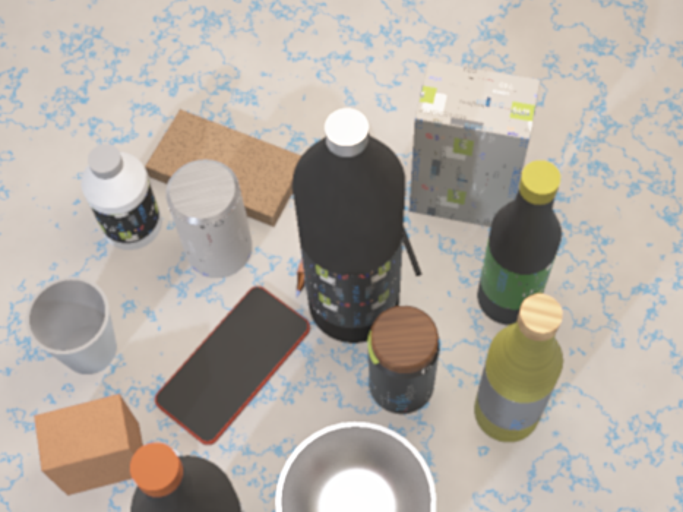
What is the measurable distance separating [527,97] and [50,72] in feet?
1.749

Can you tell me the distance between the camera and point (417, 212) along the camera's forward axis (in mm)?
1083

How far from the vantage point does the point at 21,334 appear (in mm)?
1041

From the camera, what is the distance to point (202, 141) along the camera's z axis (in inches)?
43.32

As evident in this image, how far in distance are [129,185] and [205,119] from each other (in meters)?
0.151

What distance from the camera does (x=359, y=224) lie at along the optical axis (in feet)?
2.671

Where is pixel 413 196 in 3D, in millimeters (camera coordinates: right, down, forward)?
(69, -57, 1055)

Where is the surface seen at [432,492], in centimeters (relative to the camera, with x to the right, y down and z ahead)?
(7.7, 20.1, 93.2)

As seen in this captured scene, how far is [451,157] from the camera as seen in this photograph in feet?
3.195

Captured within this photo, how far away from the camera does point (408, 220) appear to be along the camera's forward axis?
1.082 m

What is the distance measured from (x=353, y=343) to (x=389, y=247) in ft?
0.589

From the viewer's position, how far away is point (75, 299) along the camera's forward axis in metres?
0.997

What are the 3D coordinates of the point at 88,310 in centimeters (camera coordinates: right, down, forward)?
(-23.6, 5.1, 101.5)

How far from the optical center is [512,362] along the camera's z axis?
84.0 centimetres

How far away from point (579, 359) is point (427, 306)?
5.87 inches

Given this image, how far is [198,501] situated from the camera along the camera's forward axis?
2.412 feet

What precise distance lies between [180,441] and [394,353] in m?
0.231
